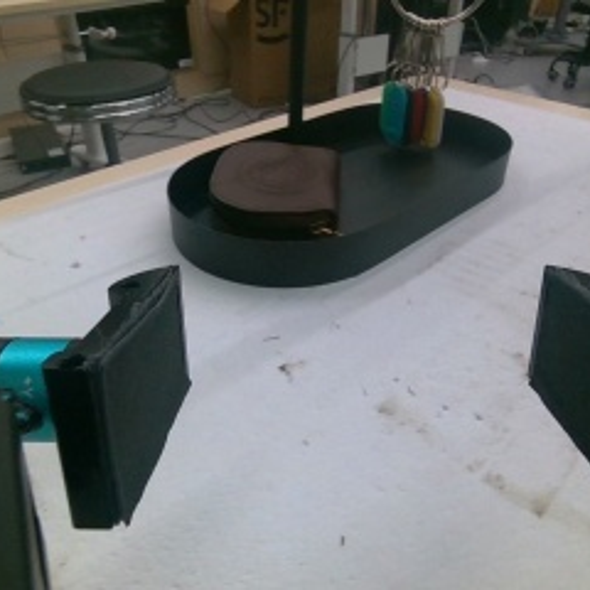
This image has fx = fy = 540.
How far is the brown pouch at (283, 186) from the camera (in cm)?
35.0
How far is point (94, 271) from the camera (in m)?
0.316
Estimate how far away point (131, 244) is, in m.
0.341
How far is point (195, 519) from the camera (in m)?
0.189
